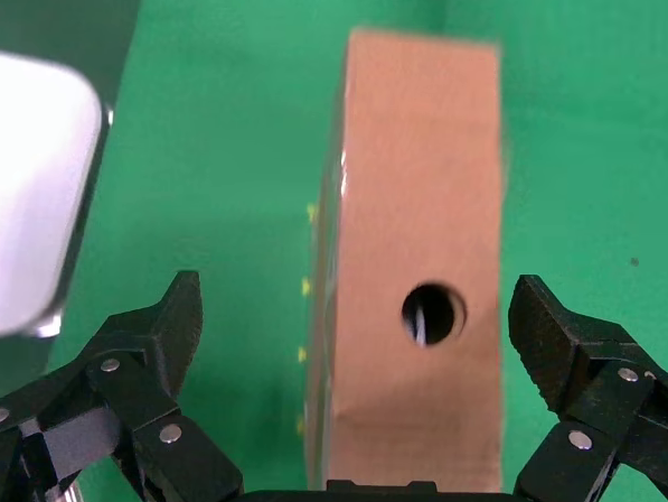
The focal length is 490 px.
- more distant of the spot at pixel [11, 412] / the spot at pixel [579, 300]: the spot at pixel [579, 300]
- the spot at pixel [100, 33] depth estimate: 557 millimeters
- estimated depth of the spot at pixel [260, 388]: 397 millimeters
- depth to the spot at pixel [256, 408]: 394 millimeters
- sensor-to-spot at pixel [534, 62] distance: 466 millimeters
- 3D distance between the spot at pixel [256, 408] and the spot at pixel [579, 300]: 287 millimeters
- camera range to the spot at pixel [652, 239]: 429 millimeters
